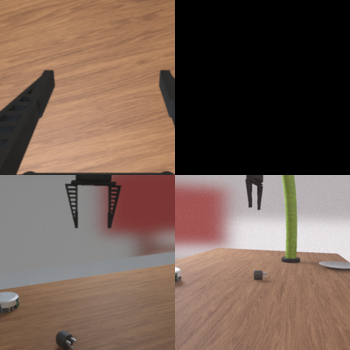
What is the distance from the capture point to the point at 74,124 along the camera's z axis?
0.44 meters

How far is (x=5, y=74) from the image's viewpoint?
1.327 feet

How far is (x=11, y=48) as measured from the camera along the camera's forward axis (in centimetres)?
38.5

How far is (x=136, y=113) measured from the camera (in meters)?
0.42
